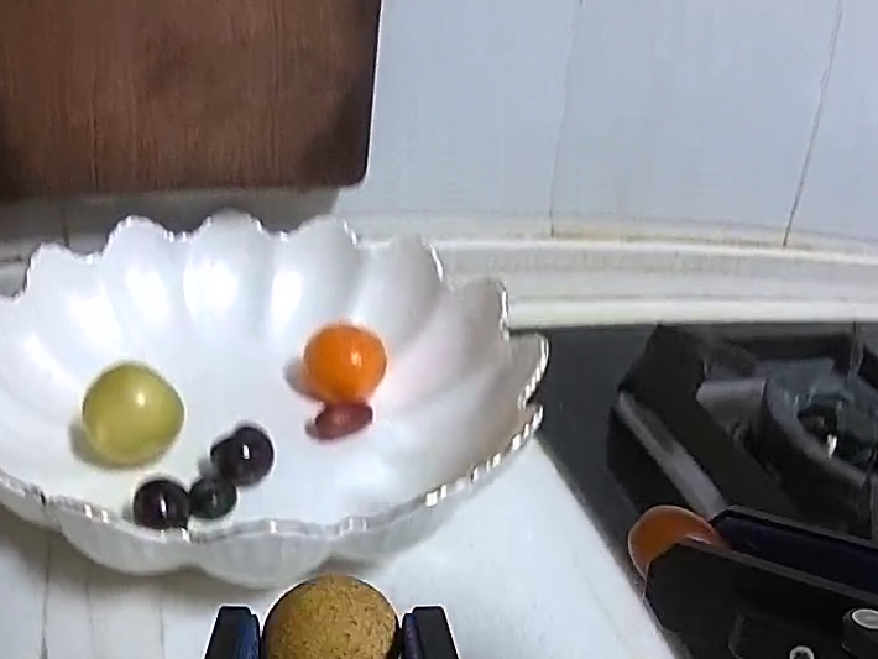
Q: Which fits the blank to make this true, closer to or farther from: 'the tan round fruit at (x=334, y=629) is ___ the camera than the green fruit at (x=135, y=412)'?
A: closer to
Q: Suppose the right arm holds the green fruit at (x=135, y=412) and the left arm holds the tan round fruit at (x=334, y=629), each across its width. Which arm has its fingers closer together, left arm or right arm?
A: left arm
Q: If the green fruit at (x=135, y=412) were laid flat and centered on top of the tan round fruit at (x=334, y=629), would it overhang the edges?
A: yes
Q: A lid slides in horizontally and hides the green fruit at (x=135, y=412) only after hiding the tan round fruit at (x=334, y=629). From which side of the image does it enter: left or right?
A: right
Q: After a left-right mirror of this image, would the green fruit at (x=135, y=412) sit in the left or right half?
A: right
